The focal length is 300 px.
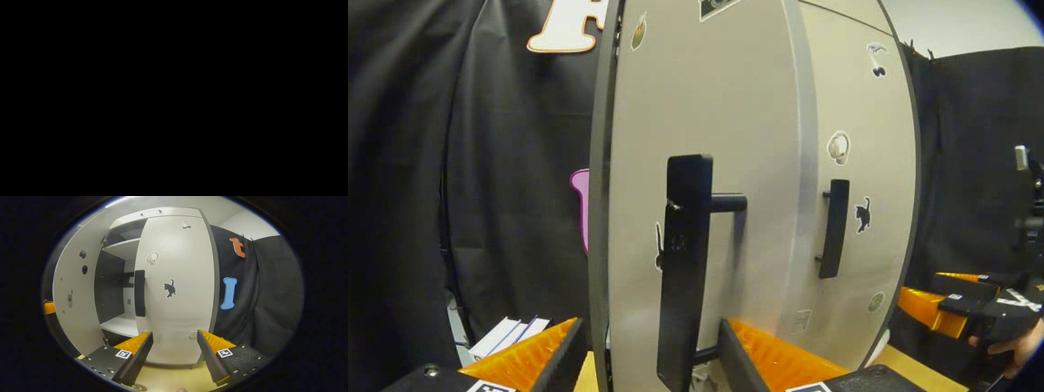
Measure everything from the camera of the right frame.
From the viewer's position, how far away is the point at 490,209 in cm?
55.3

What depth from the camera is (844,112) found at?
34.8cm

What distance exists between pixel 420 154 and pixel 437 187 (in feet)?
0.32

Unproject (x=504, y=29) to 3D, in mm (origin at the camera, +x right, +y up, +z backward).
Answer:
(-485, 511, -522)

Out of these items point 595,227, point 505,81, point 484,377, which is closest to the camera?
point 484,377

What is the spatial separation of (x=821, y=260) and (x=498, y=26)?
0.92 metres

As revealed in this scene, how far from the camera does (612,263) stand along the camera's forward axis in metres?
0.31

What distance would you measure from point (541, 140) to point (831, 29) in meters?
0.64

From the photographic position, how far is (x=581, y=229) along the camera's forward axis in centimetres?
63.4

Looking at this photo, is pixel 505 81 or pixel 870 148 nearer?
pixel 870 148

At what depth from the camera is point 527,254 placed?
595mm

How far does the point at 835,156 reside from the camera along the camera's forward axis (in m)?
0.35

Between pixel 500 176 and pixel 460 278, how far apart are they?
0.31 m

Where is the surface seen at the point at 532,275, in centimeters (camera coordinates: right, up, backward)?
(-39.1, -22.2, -60.2)

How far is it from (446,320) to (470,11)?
0.91 metres

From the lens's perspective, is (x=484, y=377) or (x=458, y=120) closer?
(x=484, y=377)

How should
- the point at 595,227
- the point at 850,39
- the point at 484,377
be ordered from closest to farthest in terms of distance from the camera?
the point at 484,377 < the point at 595,227 < the point at 850,39

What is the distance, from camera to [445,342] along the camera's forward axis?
428 millimetres

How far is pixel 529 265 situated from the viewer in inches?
23.51

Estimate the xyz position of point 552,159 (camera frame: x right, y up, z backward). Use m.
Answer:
(-0.324, 0.093, -0.599)

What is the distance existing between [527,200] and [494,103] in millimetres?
286

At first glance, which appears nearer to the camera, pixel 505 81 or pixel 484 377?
pixel 484 377

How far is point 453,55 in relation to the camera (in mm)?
418
